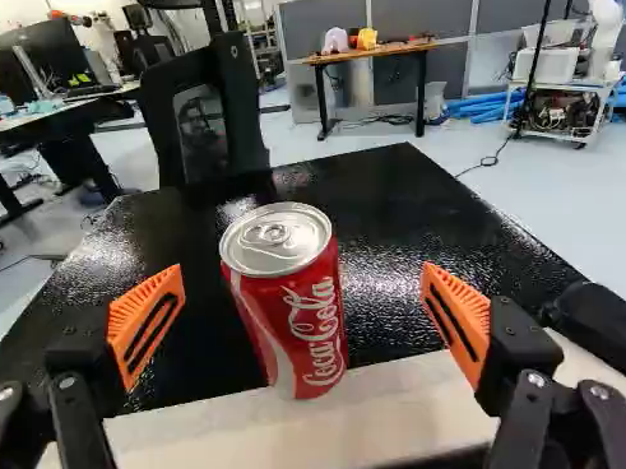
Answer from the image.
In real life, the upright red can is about 11.6 centimeters long.
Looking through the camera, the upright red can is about 14.3 centimeters away.
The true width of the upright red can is 5.0 centimeters.
